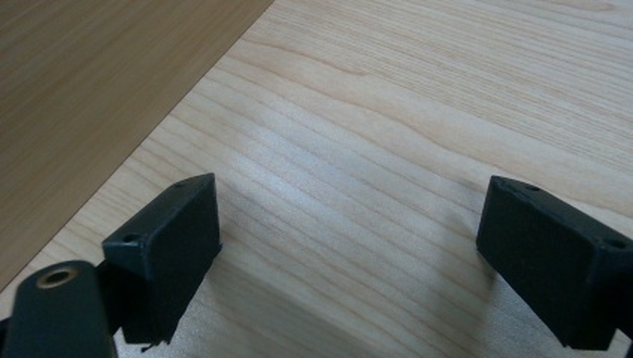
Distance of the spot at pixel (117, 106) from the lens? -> 10.9 centimeters
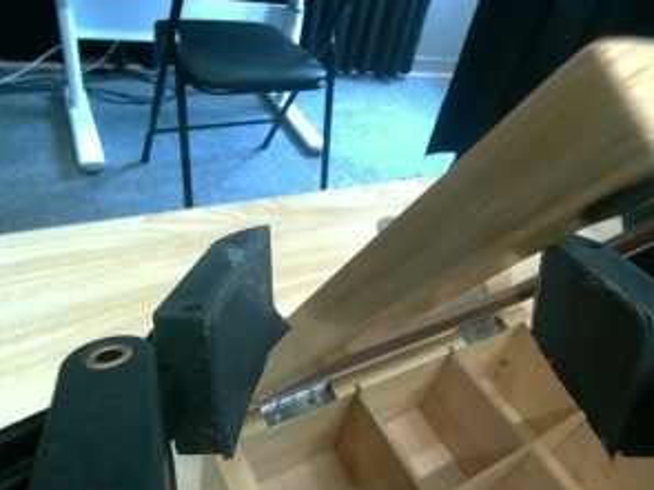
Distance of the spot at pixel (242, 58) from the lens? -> 120.0 centimeters
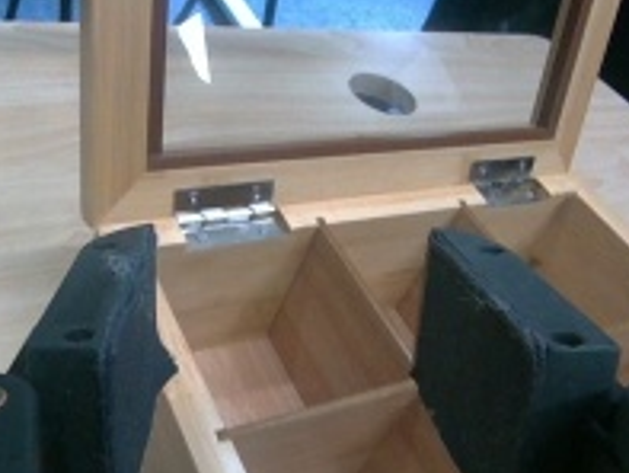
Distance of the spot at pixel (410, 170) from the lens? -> 28.1 centimeters
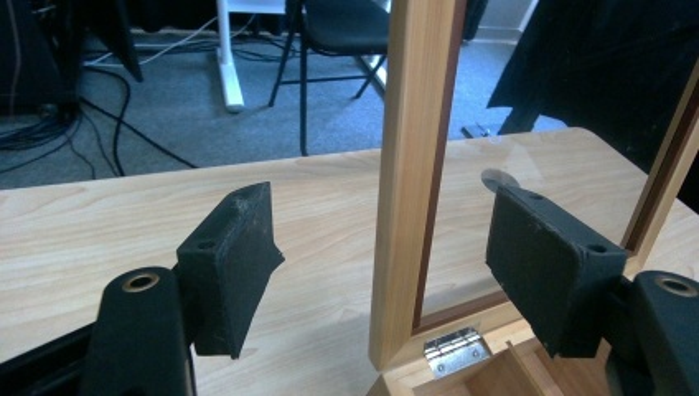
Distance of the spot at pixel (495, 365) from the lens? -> 21.8 centimeters
